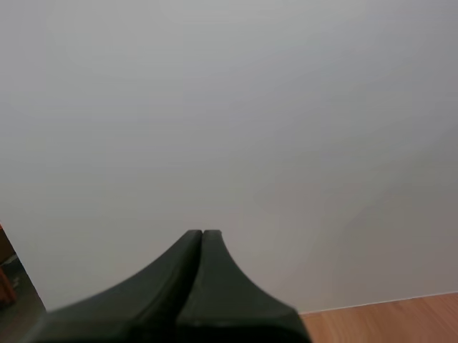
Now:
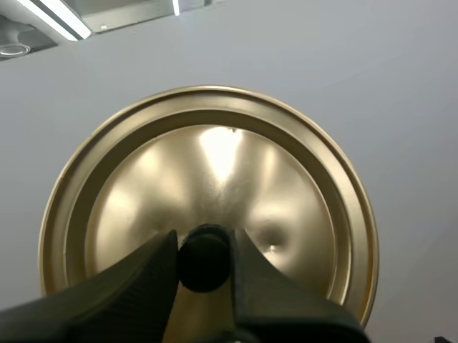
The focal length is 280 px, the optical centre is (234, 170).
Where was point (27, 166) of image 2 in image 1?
out of view
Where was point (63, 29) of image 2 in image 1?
out of view
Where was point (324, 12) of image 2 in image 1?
out of view
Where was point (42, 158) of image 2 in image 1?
out of view
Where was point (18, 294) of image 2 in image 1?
[53, 82]
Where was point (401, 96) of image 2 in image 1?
out of view
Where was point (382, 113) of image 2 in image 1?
out of view
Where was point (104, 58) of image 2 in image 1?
out of view
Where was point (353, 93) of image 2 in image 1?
out of view
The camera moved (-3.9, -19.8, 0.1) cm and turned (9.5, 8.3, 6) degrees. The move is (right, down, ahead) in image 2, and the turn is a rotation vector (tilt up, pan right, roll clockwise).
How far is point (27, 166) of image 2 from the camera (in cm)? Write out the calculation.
Match in image 1: out of view, so can't triangulate
Depth by eye: about 34.5 cm
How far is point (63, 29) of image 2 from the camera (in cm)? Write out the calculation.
Match in image 1: out of view, so can't triangulate
Depth by eye: about 228.4 cm
